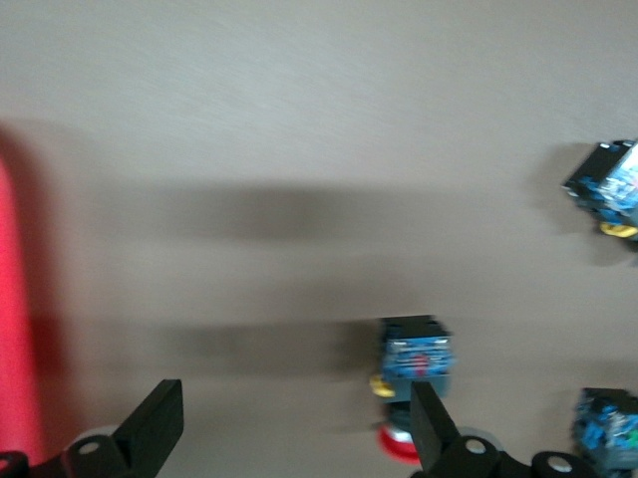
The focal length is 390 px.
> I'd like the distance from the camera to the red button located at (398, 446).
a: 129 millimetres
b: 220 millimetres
b
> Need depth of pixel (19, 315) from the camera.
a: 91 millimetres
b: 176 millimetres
b
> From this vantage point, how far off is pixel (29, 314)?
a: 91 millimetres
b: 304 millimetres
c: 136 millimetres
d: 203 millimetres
d
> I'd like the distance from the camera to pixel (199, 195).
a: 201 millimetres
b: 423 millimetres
a
